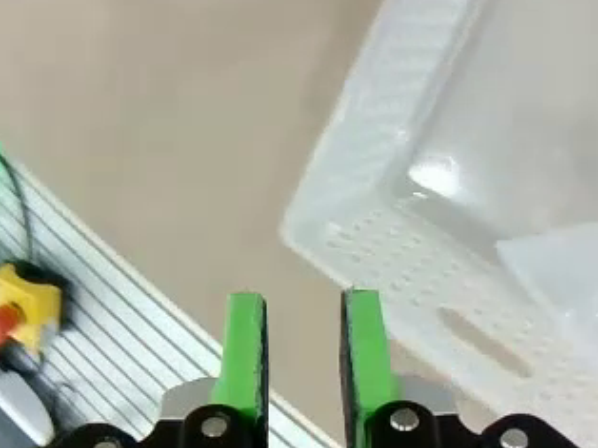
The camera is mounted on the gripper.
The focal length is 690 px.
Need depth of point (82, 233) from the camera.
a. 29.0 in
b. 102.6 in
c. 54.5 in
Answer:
a
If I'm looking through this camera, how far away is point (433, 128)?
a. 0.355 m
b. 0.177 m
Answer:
a
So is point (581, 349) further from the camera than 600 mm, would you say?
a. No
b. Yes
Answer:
a
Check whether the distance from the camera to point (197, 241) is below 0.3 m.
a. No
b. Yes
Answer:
a
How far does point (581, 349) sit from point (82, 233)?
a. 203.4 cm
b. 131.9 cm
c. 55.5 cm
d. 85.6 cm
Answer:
c
